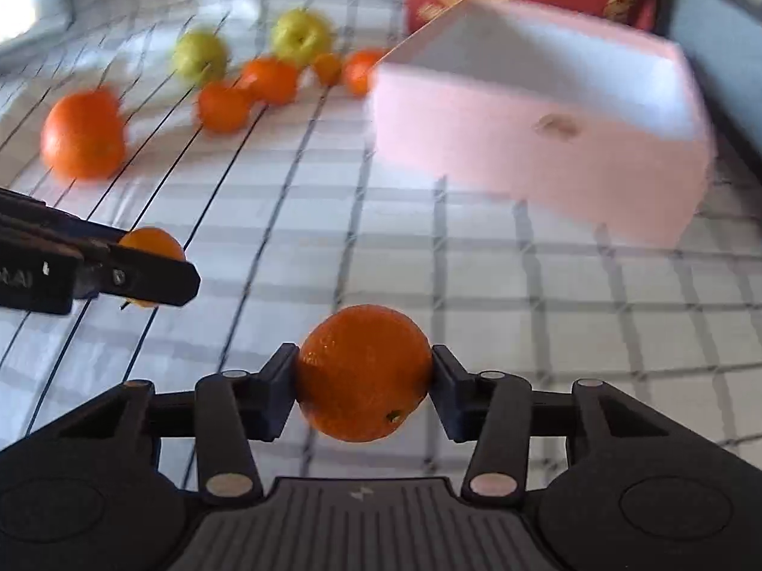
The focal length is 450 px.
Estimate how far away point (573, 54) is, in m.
0.34
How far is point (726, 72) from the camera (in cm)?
24.8
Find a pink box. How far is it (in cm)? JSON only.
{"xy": [582, 115], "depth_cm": 19.9}
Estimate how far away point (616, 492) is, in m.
0.05
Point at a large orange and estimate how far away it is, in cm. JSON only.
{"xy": [364, 364], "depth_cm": 11.4}
